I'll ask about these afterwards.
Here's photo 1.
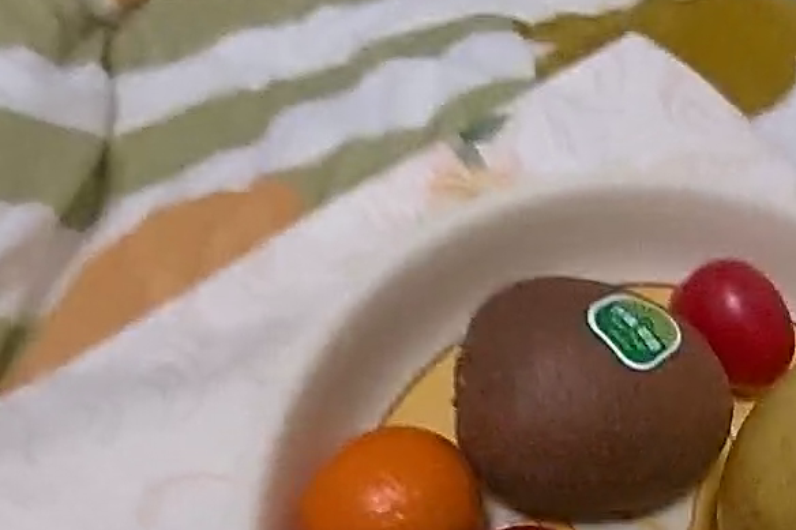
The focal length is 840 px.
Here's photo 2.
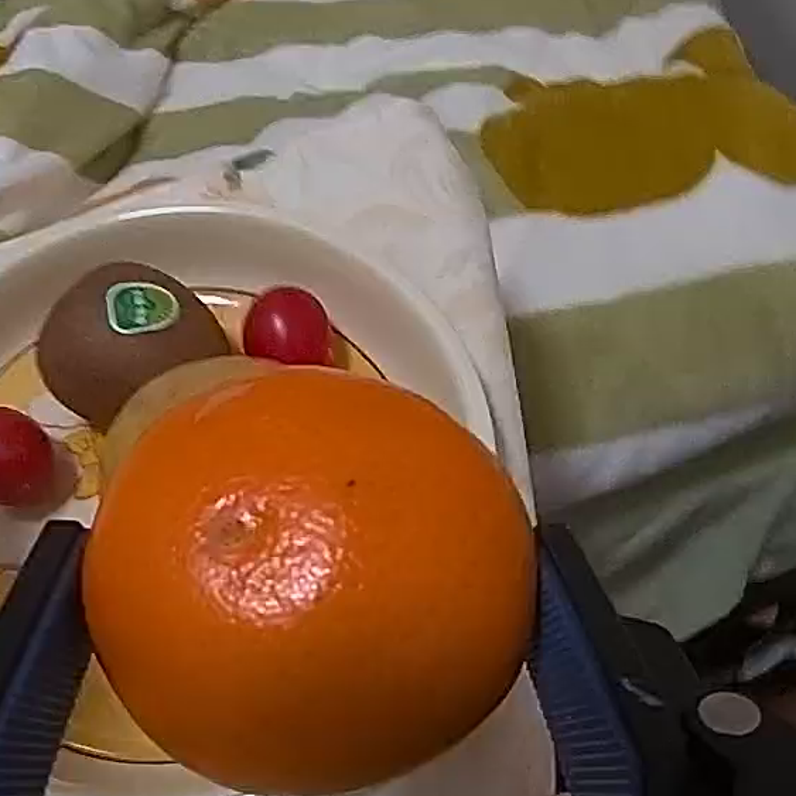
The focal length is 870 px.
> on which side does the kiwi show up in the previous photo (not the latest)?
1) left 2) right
2) right
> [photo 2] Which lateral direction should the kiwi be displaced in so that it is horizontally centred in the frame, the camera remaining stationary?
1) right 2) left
1) right
